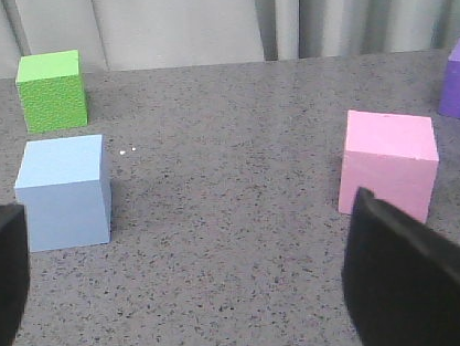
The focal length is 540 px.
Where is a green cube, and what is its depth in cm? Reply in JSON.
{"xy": [49, 80], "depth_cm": 53.0}
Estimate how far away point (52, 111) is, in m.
0.55
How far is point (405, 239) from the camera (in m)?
0.09
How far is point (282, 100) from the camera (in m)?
0.59
